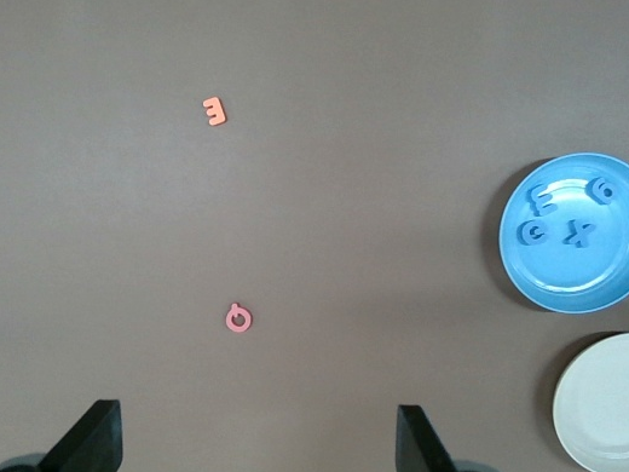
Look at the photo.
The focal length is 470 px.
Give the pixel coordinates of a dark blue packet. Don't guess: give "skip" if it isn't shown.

skip

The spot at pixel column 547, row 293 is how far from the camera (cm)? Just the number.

60.9

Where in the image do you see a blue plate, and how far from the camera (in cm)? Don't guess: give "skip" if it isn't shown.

column 582, row 234, 60.9 cm

